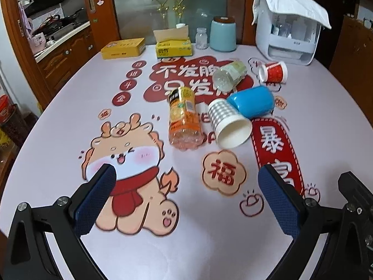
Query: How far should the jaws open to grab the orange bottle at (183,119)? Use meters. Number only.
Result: 0.057
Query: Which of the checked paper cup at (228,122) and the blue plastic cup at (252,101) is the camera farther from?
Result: blue plastic cup
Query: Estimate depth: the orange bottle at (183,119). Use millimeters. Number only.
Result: 298
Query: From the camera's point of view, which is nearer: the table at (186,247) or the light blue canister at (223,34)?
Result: table
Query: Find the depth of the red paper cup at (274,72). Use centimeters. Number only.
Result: 44.0
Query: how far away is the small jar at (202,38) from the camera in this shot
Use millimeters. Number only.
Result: 635
